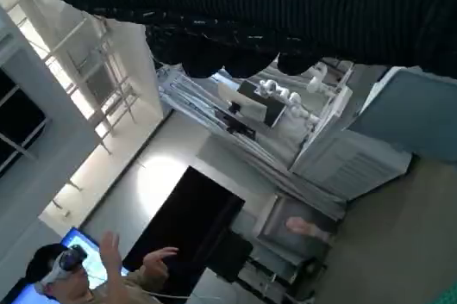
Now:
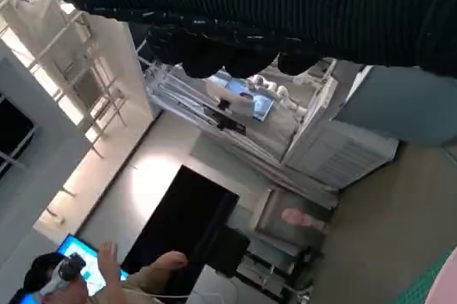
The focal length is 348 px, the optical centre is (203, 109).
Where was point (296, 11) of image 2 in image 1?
on the gripper
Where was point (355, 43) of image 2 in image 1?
on the gripper
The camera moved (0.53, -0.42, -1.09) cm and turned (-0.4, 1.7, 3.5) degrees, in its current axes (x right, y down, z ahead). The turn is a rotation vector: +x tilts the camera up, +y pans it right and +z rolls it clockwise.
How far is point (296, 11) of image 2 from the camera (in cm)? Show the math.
In image 1: it moves with the camera, so can't triangulate
Depth ≈ 6.4 cm
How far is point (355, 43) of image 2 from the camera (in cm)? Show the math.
In image 1: it moves with the camera, so can't triangulate
Depth ≈ 6.2 cm
